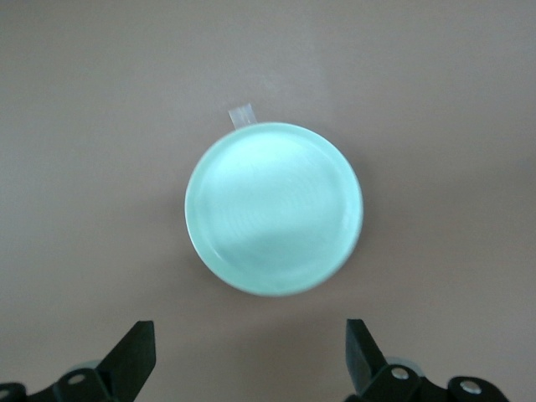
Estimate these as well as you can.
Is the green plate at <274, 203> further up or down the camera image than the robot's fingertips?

Up

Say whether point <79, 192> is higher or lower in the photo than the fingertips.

Higher

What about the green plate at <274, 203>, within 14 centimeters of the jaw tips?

No

